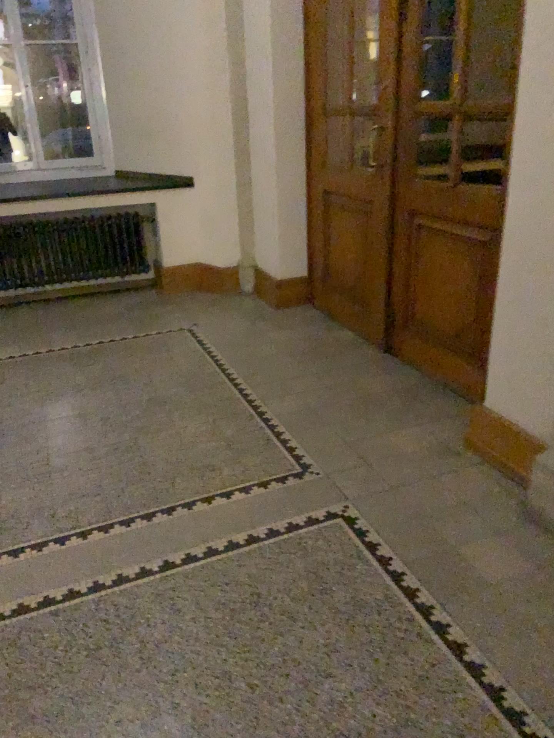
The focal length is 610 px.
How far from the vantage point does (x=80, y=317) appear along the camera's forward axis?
4852 millimetres

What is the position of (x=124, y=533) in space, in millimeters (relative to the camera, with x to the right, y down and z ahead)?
(-571, 650, 2314)

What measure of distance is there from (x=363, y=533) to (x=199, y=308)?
2.92 meters

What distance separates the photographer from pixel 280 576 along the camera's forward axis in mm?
2078

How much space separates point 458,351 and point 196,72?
3.03 m

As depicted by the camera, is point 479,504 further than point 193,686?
Yes

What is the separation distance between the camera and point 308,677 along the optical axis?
171 centimetres

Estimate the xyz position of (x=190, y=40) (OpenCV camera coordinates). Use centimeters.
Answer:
(-64, -240, 460)

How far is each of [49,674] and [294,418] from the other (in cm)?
165

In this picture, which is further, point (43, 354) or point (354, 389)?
point (43, 354)

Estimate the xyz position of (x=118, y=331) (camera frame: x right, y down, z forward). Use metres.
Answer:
(-1.14, -0.21, 4.44)

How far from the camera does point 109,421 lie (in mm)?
3148

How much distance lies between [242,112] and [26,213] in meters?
1.87

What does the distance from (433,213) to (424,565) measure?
6.17 ft

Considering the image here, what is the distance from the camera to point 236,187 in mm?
4898

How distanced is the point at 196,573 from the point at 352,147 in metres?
3.17

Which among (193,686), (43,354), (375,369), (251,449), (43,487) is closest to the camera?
(193,686)

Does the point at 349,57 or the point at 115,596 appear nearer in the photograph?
the point at 115,596

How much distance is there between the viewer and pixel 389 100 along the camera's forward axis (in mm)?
3342

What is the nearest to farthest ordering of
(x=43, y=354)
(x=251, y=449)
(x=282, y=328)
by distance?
(x=251, y=449) < (x=43, y=354) < (x=282, y=328)

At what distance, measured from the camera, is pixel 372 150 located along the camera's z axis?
12.0 feet

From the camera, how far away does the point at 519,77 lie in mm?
2174

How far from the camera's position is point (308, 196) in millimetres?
4496
